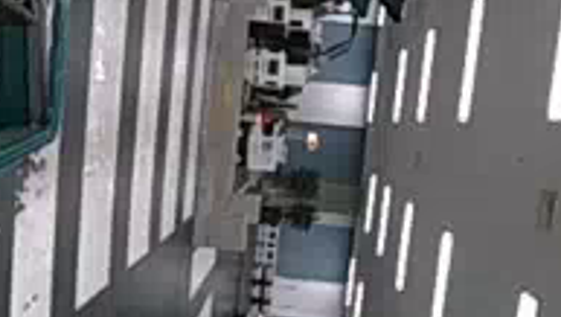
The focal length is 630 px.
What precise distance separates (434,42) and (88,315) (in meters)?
6.338

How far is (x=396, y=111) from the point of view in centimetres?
1061.1

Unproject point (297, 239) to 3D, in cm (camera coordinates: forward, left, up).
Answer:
(1385.3, -37.4, -181.0)

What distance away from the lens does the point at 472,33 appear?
647.2 cm

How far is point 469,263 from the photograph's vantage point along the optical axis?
5608mm

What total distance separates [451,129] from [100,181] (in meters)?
4.518

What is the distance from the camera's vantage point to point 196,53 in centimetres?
581.2

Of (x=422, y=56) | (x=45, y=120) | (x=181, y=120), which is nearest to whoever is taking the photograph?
(x=45, y=120)

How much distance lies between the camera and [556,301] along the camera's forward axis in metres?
3.765

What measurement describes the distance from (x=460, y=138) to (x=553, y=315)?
295.2cm

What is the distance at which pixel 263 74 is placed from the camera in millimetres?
9144

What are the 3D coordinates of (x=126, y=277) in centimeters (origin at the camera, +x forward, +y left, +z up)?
(413.3, 102.6, -79.6)

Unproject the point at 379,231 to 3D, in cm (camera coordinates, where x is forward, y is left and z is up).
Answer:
(1107.0, -172.6, -129.0)

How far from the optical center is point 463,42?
22.657ft

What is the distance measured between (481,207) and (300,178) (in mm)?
8308

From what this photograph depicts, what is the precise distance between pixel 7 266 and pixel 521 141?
374.4cm

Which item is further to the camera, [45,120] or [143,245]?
[143,245]

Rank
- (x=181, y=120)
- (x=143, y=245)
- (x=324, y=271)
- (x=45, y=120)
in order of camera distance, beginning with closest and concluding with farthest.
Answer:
(x=45, y=120)
(x=143, y=245)
(x=181, y=120)
(x=324, y=271)

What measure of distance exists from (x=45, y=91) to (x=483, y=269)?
17.097 feet

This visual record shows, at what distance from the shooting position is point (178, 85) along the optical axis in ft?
16.938

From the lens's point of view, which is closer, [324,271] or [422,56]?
[422,56]

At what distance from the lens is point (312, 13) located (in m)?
10.291
